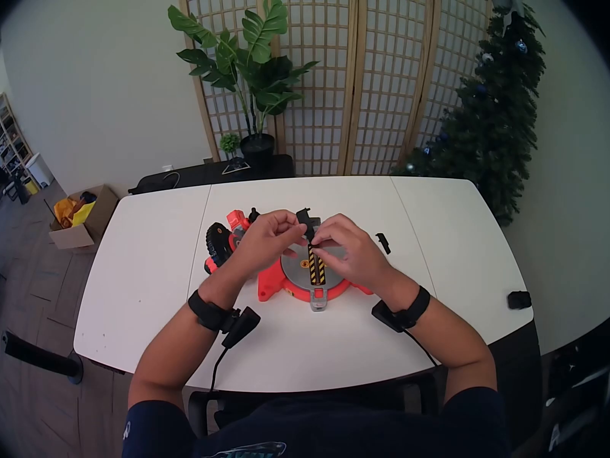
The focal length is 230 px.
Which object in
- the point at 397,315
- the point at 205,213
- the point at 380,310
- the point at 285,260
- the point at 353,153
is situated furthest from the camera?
the point at 353,153

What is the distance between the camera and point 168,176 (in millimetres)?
1246

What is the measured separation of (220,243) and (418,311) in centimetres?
38.0

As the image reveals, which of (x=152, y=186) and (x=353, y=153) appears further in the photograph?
(x=353, y=153)

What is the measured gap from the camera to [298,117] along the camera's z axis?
1163 millimetres

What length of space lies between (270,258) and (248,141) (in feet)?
3.173

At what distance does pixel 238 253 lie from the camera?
12.17 inches

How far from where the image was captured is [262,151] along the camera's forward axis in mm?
1163

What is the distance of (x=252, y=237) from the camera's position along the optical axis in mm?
319

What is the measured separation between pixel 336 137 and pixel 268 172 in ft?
1.447

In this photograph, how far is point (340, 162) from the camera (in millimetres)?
1393

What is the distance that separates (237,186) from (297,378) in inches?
23.41

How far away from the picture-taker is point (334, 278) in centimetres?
48.3

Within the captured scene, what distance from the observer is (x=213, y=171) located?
1239mm

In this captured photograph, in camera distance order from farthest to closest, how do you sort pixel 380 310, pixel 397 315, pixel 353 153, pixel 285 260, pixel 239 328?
pixel 353 153, pixel 285 260, pixel 380 310, pixel 397 315, pixel 239 328

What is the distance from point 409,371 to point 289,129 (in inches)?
48.05

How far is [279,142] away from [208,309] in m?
1.167

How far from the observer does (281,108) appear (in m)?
1.041

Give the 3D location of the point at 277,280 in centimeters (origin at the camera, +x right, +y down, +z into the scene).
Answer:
(-5.8, 10.9, 48.2)

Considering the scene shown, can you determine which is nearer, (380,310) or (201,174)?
(380,310)

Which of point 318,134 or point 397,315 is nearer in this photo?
point 397,315

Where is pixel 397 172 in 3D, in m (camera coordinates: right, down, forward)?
(0.540, -0.326, 1.254)

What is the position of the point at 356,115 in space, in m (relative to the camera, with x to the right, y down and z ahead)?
(0.284, -0.617, 1.148)
